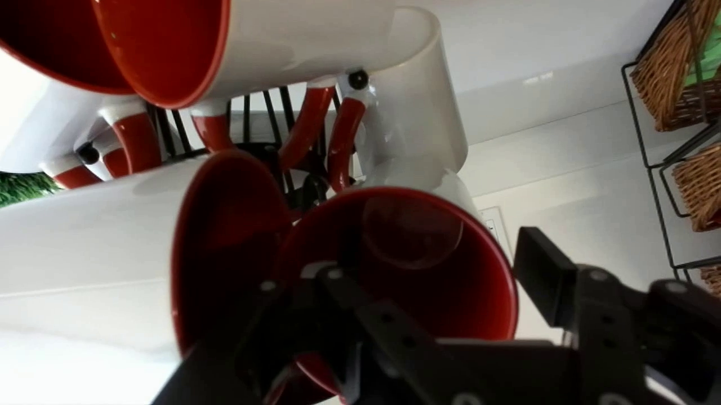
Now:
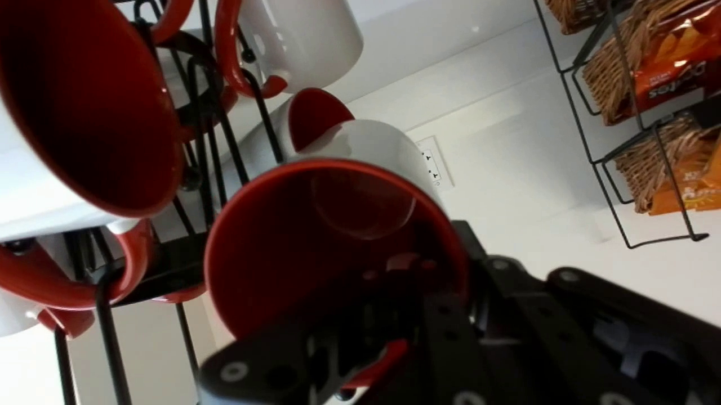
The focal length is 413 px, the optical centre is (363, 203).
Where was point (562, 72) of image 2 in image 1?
[650, 167]
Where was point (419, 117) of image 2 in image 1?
[487, 184]
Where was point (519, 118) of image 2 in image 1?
[593, 202]
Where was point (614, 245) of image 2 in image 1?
hidden
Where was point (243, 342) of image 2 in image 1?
on the gripper
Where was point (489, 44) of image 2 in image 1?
[571, 122]
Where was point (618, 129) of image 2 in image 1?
[707, 236]
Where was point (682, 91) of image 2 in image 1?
out of view
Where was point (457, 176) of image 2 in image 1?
hidden
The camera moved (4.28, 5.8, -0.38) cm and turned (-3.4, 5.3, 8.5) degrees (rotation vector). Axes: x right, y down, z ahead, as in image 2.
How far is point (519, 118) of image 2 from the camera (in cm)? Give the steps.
In image 1: (593, 202)
Lens distortion: small
Without the rotation = (593, 202) rotated by (3.4, -5.3, -8.5) degrees = (542, 148)
Shift in y = 148 - 118 = 30 px
Pixels from centre = 148 - 203 = -55 px
Depth = (focal length * move down - pixels from centre * move ahead) / shift = (413 * 5.8 - (-55) * (-0.38)) / 30 = (2395.4 - 20.9) / 30 = 2374.5 / 30 = 79.2 cm
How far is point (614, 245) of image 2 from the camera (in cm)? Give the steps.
In image 1: hidden, so can't triangulate
Estimated depth ≈ 74.8 cm
